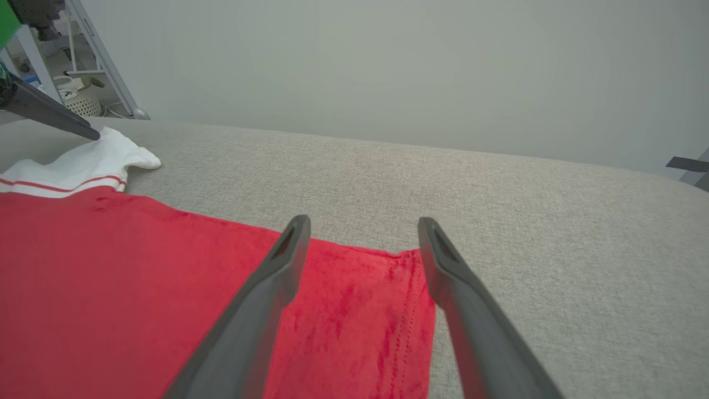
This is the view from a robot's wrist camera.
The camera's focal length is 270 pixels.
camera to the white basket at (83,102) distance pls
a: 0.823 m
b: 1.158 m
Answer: b
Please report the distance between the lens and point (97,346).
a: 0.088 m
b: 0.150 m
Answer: b
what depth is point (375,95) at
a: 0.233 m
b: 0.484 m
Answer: b
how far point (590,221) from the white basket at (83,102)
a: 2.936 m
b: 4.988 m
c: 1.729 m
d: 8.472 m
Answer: c
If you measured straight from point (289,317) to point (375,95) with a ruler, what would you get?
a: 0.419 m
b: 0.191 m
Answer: a
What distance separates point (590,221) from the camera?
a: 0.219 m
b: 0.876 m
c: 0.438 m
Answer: a
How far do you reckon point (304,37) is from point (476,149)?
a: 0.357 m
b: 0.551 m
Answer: a
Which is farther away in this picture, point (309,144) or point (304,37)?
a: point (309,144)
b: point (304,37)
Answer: b
